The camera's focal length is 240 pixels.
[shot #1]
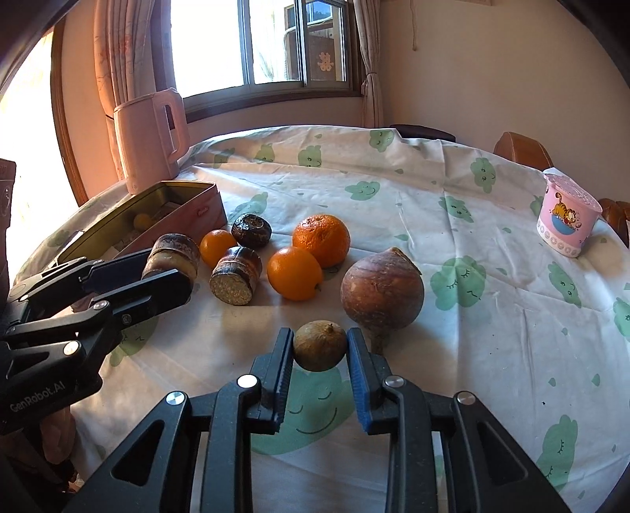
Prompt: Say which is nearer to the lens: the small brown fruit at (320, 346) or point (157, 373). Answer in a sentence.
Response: I'd say the small brown fruit at (320, 346).

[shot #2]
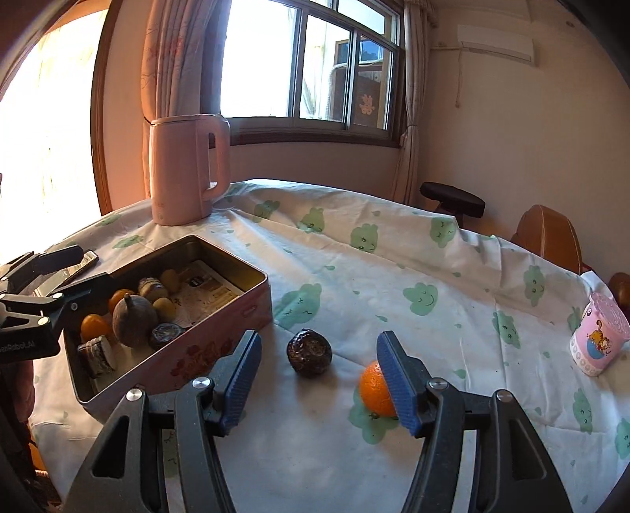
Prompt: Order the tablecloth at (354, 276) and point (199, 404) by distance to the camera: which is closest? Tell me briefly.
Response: Point (199, 404), it seems.

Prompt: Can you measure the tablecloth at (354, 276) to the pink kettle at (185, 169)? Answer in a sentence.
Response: That's roughly 355 mm.

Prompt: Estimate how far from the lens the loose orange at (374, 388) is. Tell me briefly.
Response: Looks like 147 mm.

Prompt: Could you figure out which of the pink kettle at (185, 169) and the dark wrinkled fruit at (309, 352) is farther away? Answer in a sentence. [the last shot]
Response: The pink kettle is the more distant one.

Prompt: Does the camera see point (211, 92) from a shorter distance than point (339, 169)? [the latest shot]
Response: yes

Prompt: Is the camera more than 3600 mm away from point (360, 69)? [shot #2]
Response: no

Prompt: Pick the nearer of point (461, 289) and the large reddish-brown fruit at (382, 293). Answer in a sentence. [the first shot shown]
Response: The large reddish-brown fruit at (382, 293) is nearer.

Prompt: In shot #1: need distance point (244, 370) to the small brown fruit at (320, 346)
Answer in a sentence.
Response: That's roughly 58 mm.

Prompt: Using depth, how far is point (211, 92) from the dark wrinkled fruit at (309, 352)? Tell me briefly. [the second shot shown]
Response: roughly 1247 mm

